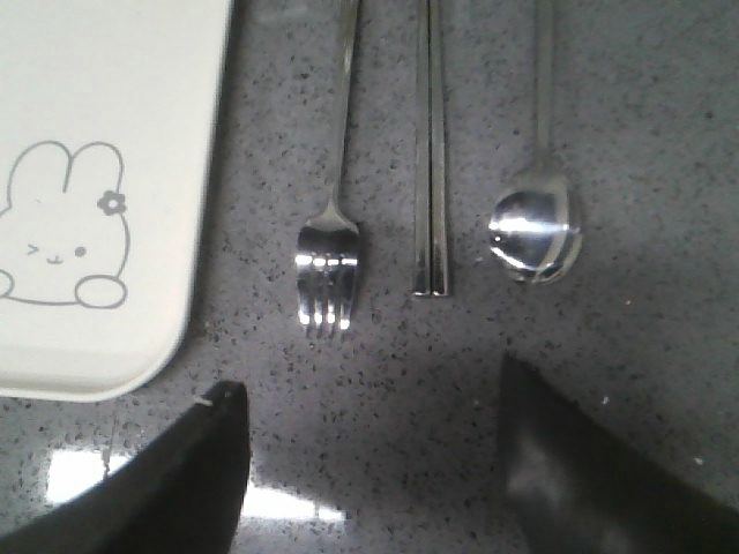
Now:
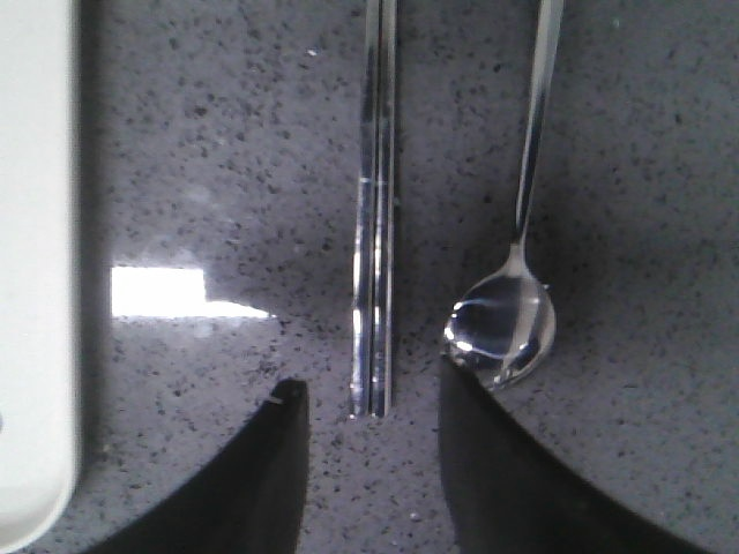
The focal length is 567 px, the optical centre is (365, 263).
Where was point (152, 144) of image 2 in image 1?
[269, 96]
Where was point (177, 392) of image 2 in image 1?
[270, 278]
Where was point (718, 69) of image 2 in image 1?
[677, 47]
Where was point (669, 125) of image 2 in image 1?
[649, 83]
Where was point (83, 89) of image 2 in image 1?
[226, 62]
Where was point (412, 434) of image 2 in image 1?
[470, 322]
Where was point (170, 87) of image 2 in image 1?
[285, 61]
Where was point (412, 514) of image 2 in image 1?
[475, 401]
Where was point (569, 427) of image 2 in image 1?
[611, 318]
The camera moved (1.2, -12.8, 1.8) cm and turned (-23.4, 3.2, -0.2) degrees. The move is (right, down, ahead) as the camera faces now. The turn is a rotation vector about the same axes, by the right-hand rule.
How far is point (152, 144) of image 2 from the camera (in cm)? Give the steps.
Match in image 1: (269, 96)
Lens distortion: small
Without the rotation = (269, 96) rotated by (23.4, -3.2, 0.2) degrees = (208, -215)
Parallax in y = -215 - 144 = -359 px
Pixels from centre = -215 - 263 = -478 px
Depth = (focal length × move down - pixels from centre × move ahead) / parallax = (567 × (-12.8) - (-478) × 1.8) / (-359) = (-7257.6 - (-860.4)) / (-359) = -6397.2 / (-359) = 17.8 cm
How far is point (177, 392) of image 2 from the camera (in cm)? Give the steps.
Match in image 1: (270, 278)
Lens distortion: small
Without the rotation = (270, 278) rotated by (23.4, -3.2, 0.2) degrees = (228, 33)
Parallax in y = 33 - 392 = -359 px
Pixels from centre = 33 - 263 = -230 px
Depth = (focal length × move down - pixels from centre × move ahead) / parallax = (567 × (-12.8) - (-230) × 1.8) / (-359) = (-7257.6 - (-414)) / (-359) = -6843.6 / (-359) = 19.1 cm
